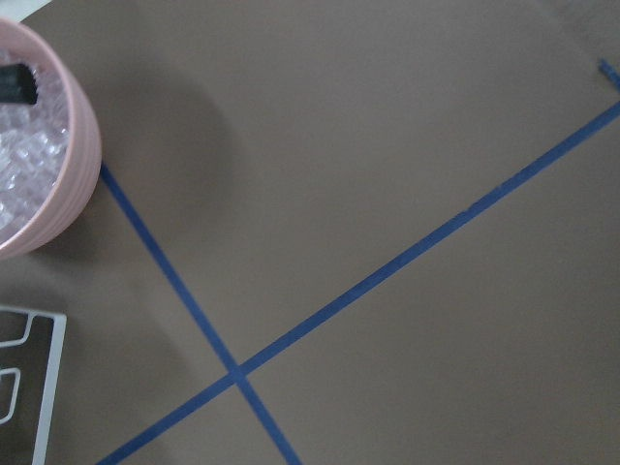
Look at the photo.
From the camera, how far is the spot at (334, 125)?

Close to 39.1 centimetres.

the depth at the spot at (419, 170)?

About 37.8 centimetres from the camera.

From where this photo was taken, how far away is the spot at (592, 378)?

It's 34.4 centimetres away.

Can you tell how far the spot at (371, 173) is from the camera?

Roughly 38.2 centimetres.

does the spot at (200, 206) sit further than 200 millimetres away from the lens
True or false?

True.

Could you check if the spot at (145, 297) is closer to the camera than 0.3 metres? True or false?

False.

